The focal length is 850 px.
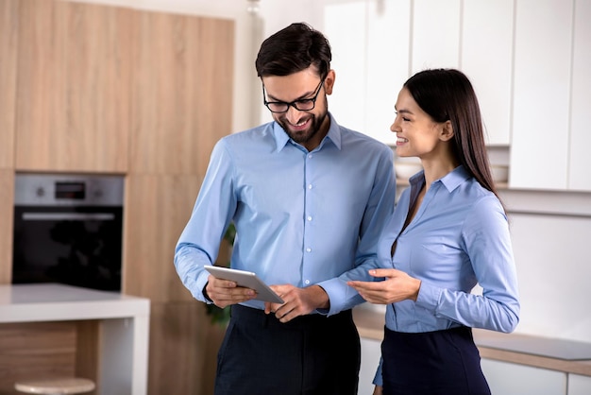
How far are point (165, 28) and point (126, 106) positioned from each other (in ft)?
1.63

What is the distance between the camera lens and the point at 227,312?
4613 millimetres

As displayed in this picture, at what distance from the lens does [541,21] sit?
11.2 feet

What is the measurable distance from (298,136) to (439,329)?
590 millimetres

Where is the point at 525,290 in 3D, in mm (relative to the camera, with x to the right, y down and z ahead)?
(1022, 413, 3768)

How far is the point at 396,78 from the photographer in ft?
13.1

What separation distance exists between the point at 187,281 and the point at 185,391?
9.43 ft

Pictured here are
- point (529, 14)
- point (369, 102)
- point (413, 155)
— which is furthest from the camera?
point (369, 102)

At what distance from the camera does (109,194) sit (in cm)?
473

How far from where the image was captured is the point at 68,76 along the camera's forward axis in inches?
177

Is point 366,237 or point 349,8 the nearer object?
point 366,237

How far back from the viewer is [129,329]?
3918 mm

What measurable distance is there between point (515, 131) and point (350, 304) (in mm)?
1684

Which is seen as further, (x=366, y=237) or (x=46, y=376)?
(x=46, y=376)

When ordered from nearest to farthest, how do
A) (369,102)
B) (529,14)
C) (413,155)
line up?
(413,155) → (529,14) → (369,102)

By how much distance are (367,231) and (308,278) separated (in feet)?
0.70

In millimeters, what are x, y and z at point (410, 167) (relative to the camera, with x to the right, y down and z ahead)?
(536, -139, 3959)

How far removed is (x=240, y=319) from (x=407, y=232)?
49 cm

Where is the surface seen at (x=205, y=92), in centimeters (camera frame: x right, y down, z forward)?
(-52, -60, 486)

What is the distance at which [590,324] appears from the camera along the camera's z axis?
351 cm

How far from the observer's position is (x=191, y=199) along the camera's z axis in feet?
15.8

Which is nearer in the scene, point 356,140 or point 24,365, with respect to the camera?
point 356,140

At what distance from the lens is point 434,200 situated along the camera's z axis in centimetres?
202
